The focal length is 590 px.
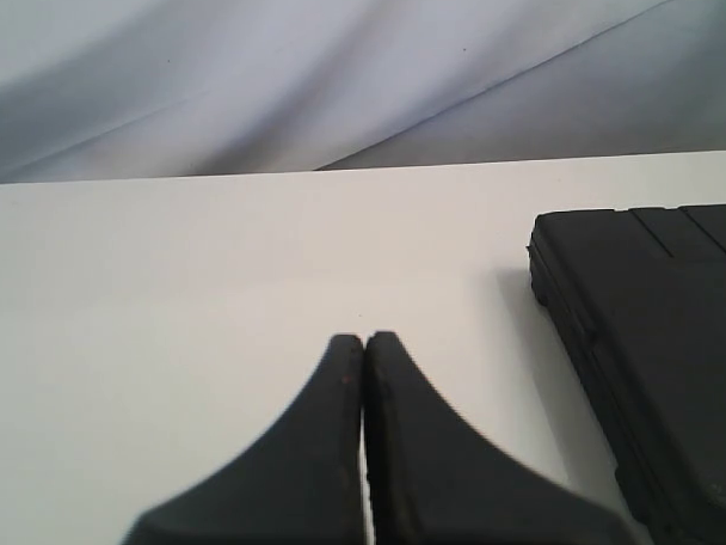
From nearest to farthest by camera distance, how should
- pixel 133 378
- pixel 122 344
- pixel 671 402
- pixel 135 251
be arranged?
pixel 671 402
pixel 133 378
pixel 122 344
pixel 135 251

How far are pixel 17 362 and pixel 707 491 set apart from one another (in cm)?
43.0

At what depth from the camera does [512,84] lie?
89.8 cm

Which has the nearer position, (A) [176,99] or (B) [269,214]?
(B) [269,214]

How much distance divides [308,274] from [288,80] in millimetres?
475

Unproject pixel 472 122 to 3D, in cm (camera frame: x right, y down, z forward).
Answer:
(17.4, -23.9, 93.0)

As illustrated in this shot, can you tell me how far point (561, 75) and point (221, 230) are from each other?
60.5 cm

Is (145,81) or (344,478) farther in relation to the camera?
(145,81)

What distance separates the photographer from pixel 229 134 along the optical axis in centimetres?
91.8

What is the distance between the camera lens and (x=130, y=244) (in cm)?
56.2

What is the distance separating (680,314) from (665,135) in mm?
727

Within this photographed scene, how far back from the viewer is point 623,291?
0.37 m

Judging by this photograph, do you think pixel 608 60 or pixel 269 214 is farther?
pixel 608 60

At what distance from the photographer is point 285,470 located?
0.226 ft

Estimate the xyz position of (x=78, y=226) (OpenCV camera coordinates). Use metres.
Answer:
(-0.289, -0.047, 0.596)

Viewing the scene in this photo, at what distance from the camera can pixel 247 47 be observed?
846 mm

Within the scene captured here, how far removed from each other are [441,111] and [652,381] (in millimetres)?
688

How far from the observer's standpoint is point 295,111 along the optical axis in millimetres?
902

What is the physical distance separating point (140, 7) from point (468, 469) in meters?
0.90

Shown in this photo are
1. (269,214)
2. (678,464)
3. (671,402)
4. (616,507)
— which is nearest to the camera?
(678,464)

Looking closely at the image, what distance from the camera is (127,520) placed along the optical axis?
0.32 m

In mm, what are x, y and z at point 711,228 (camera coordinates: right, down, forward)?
(248, -31, 424)

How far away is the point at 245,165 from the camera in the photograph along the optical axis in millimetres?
951
